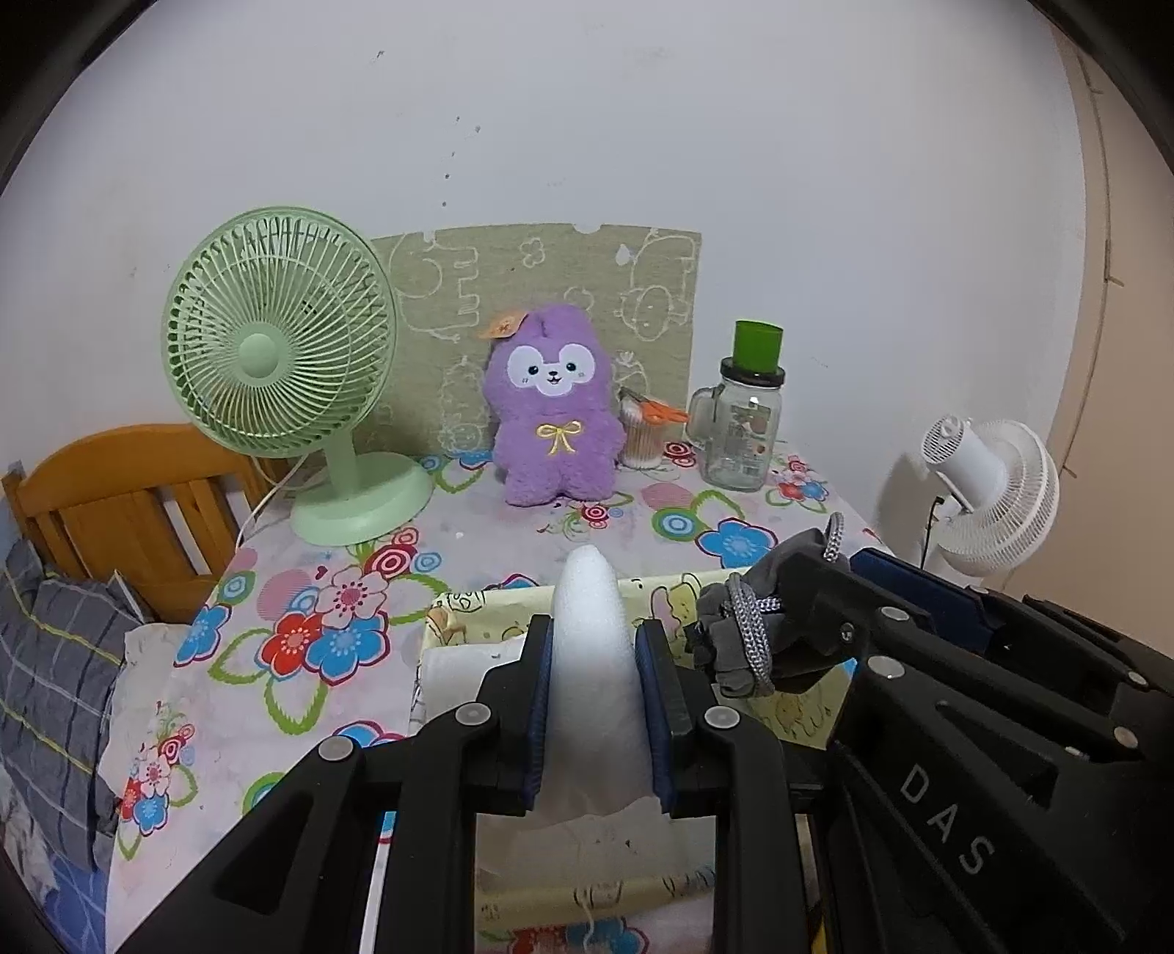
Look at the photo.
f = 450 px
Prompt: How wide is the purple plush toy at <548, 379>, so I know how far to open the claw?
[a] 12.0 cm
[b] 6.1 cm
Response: [a]

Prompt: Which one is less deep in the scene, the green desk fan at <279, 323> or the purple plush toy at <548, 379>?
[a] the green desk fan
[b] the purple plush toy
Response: [a]

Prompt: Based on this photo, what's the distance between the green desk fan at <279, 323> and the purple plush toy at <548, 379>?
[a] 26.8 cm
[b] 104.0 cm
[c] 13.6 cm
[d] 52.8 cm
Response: [a]

